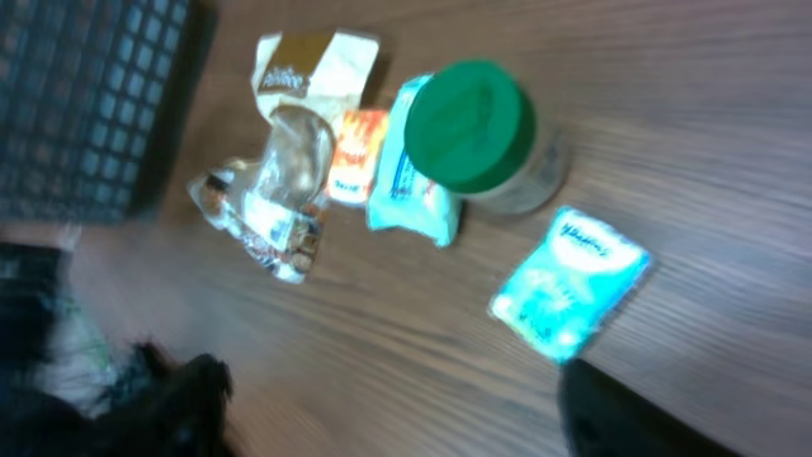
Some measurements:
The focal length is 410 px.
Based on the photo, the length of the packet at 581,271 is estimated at 2.9 inches.
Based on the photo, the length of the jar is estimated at 3.7 inches.
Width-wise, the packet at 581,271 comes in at 1.8 inches.
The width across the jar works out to 2.2 inches.
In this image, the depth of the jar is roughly 7.7 inches.
